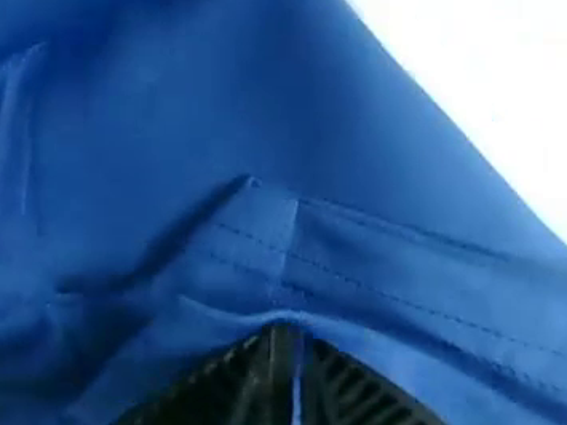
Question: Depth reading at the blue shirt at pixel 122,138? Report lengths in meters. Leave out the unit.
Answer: 0.152

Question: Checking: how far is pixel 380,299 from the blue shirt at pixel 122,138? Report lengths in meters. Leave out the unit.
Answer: 0.063

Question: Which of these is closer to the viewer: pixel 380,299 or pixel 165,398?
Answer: pixel 165,398

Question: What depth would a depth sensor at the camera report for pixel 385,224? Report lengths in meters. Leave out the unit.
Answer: 0.147

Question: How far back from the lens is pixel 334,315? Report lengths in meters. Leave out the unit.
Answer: 0.145

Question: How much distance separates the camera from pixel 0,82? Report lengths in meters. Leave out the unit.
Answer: 0.150

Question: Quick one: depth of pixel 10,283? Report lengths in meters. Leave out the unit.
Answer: 0.146

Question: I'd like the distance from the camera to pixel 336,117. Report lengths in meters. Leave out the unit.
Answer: 0.149

